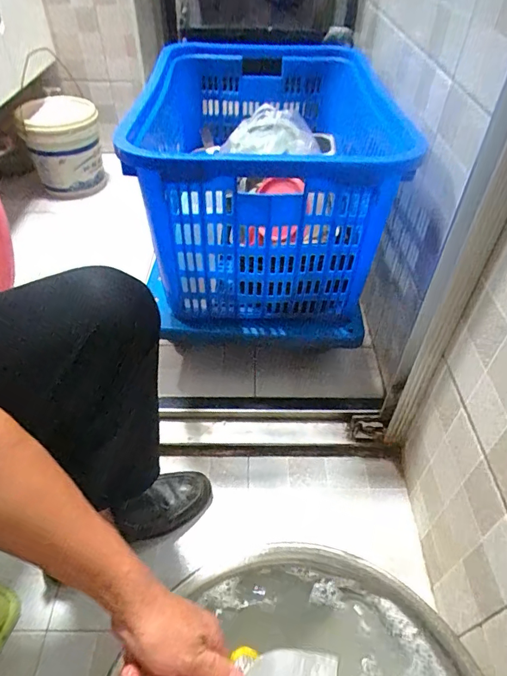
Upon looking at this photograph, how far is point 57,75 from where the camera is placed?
1.44 metres

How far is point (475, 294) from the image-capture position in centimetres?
57.7

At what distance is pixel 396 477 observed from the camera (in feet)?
2.69

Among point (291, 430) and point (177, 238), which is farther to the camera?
point (291, 430)

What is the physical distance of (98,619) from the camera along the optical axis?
0.67 metres

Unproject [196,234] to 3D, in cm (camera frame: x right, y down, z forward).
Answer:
(-9.3, -16.7, 70.7)

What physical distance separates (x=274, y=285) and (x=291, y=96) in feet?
2.03

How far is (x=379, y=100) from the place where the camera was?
2.592 ft

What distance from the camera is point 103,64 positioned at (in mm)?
1488

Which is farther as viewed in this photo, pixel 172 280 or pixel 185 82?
pixel 185 82

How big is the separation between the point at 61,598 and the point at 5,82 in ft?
4.63

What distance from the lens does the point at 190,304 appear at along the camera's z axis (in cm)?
82.9

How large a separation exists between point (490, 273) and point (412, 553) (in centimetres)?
48.7

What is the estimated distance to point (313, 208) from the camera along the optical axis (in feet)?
2.28

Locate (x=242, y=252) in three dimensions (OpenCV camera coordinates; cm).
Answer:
(-1.8, -14.4, 73.2)

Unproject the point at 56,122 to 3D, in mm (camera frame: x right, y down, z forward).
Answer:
(-612, -667, 1351)

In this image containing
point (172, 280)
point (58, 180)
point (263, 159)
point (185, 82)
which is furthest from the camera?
point (58, 180)

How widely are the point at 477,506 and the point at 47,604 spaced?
2.135 ft

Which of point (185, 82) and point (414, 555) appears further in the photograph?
point (185, 82)

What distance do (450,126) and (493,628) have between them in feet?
2.34

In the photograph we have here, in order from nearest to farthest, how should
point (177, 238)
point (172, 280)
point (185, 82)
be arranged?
point (177, 238), point (172, 280), point (185, 82)

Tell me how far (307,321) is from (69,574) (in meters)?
0.59

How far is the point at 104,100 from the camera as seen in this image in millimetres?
1544
